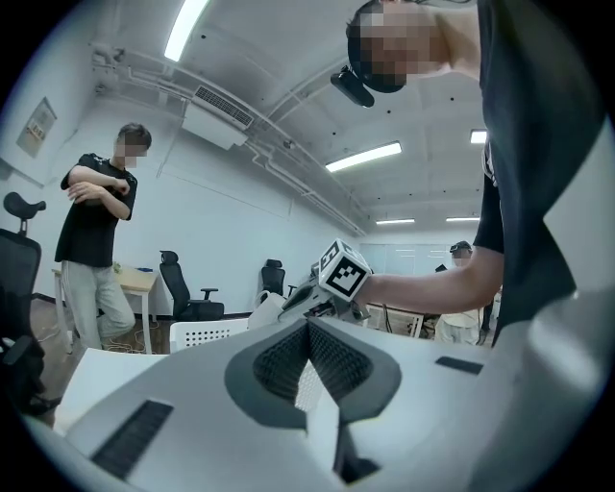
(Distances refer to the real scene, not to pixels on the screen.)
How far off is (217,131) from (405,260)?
20.025 feet

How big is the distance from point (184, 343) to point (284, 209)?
3.18 meters

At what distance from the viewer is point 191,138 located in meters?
1.67

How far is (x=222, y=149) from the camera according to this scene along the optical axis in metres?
2.10

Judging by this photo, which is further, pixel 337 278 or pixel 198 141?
pixel 198 141

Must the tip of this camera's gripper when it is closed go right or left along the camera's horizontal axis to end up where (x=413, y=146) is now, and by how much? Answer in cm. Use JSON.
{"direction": "right", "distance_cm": 213.9}

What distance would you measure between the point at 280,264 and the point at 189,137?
9.408ft

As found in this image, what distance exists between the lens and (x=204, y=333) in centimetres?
30.5

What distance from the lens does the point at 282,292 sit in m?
2.88

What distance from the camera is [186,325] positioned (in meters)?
0.28

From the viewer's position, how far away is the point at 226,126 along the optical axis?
4.993ft

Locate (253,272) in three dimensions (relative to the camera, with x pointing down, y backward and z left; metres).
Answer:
(0.488, -2.688, 1.039)

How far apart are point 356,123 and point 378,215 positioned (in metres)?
4.13

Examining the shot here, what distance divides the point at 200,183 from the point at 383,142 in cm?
343.7

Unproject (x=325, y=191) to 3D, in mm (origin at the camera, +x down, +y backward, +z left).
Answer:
(-1590, -4002, -516)

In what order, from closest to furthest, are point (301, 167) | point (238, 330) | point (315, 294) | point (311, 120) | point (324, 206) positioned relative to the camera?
point (315, 294)
point (238, 330)
point (311, 120)
point (301, 167)
point (324, 206)

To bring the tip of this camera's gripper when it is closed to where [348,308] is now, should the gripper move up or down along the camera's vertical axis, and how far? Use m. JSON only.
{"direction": "down", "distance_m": 0.051}

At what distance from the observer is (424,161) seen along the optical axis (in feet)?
8.22

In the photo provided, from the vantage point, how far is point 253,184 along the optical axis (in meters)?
2.62

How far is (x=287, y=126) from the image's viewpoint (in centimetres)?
231.0

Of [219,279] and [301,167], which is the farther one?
[301,167]

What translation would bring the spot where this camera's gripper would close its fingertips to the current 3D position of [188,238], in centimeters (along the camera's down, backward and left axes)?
(-17.9, -173.5, 179.2)

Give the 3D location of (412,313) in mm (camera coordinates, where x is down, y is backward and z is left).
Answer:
(829, -1486, -1309)

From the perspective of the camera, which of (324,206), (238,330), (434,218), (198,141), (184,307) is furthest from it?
(434,218)

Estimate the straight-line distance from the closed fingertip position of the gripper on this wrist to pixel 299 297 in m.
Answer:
0.19

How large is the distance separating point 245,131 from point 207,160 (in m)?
0.80

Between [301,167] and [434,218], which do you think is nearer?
[301,167]
